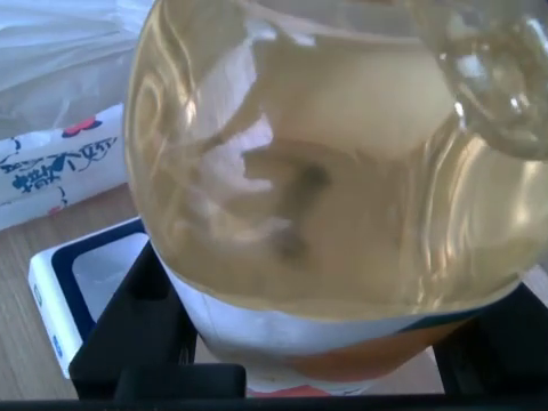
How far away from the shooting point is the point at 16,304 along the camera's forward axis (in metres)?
0.295

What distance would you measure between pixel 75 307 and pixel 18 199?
11.9cm

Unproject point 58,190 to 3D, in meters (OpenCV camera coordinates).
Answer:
(-0.196, -0.014, 0.334)

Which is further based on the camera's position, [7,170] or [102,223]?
[102,223]

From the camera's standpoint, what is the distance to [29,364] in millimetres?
279

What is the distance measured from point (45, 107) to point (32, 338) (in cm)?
22.9

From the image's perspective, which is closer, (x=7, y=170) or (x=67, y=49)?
(x=7, y=170)

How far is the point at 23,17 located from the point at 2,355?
12.09 inches

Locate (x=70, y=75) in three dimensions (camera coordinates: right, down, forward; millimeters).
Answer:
(-219, -140, 394)

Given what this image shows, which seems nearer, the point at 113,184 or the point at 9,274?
the point at 9,274

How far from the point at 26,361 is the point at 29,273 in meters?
0.071

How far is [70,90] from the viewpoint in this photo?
0.393 metres

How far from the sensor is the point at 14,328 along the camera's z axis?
286 millimetres

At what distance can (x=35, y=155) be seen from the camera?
0.911 feet

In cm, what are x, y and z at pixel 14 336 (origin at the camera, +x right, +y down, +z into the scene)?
(-20.1, 10.1, 28.4)

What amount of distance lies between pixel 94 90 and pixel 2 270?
0.211 metres

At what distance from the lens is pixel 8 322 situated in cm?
28.6

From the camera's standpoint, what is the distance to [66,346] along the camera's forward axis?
25.6 centimetres

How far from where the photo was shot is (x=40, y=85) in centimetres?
38.0

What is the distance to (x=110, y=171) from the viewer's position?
366 millimetres

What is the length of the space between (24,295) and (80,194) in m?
0.104
